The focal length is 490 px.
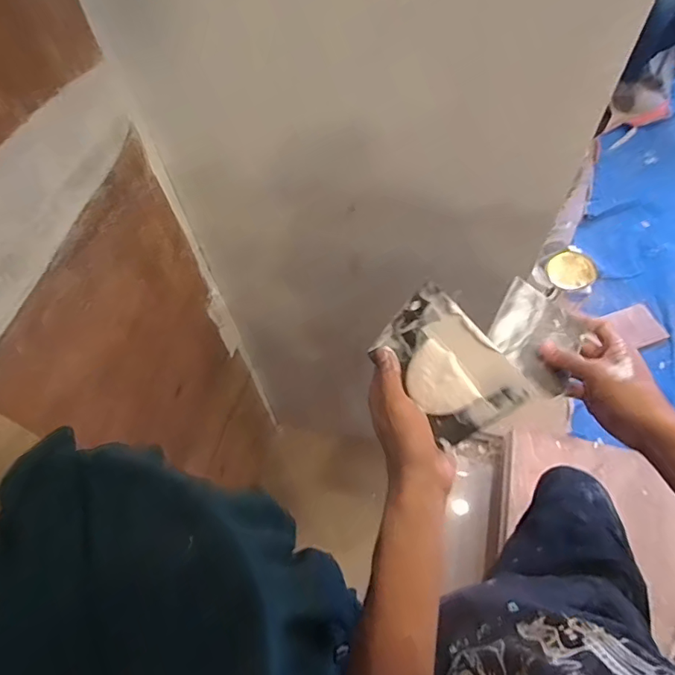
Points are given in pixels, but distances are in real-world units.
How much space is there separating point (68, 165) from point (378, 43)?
378mm

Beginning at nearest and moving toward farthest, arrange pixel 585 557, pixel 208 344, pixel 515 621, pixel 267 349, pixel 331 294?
pixel 515 621
pixel 585 557
pixel 331 294
pixel 208 344
pixel 267 349

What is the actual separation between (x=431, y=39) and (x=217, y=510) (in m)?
0.532

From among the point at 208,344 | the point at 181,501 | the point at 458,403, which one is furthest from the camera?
the point at 208,344

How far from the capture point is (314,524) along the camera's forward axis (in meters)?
1.533

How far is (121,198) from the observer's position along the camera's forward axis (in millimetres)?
605

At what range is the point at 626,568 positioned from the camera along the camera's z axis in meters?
0.662

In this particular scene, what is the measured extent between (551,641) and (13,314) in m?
0.563

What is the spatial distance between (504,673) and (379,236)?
0.524 meters

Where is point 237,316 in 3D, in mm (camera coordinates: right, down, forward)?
(-205, -46, 1009)

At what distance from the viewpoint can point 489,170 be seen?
60.1 centimetres

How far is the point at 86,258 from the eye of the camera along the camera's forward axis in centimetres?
57.1

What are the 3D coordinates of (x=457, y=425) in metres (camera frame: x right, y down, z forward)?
(0.100, 0.071, 0.414)

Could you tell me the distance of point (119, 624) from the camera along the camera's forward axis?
33.7cm

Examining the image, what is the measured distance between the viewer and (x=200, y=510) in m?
0.345

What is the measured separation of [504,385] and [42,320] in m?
0.470

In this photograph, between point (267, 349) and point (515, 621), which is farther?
point (267, 349)

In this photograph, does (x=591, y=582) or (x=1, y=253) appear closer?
(x=1, y=253)

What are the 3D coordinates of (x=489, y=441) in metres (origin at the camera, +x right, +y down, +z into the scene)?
(0.472, 0.317, 1.546)

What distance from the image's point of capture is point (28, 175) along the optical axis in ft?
1.528

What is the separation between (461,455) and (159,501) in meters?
1.296

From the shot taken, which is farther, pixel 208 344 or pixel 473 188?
pixel 208 344

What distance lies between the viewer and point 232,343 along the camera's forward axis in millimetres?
1066
